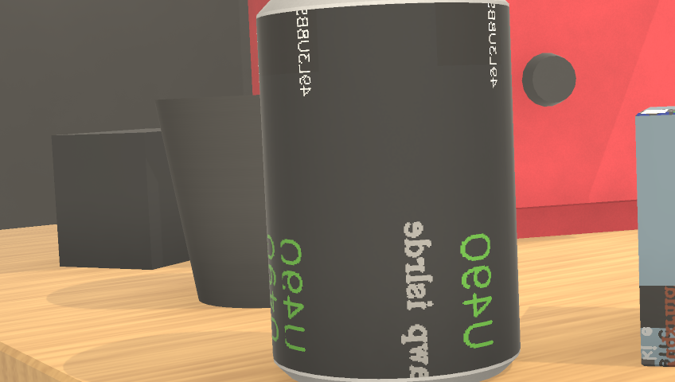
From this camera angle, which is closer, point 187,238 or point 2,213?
point 187,238

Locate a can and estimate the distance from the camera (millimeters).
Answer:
(389,189), 309 millimeters

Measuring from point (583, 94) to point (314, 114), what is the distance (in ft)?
1.129

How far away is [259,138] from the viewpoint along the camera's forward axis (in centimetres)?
44.1

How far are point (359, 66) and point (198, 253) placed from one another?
18.0 cm

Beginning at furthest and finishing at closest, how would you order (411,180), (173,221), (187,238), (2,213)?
1. (2,213)
2. (173,221)
3. (187,238)
4. (411,180)

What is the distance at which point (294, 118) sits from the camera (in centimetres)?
31.9

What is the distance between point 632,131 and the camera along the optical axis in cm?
63.5

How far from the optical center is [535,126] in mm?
622

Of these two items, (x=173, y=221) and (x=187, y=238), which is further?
(x=173, y=221)

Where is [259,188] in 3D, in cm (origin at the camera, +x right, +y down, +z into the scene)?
(-3.0, -0.1, 44.6)

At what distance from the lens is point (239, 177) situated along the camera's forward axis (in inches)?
17.54

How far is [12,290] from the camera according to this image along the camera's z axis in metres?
0.531

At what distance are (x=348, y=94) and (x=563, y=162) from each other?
340mm

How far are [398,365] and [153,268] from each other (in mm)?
287

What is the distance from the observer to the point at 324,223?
1.034 feet

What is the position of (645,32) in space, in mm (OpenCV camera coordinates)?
(168, -86, 633)

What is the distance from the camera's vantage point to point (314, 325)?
32.0 cm
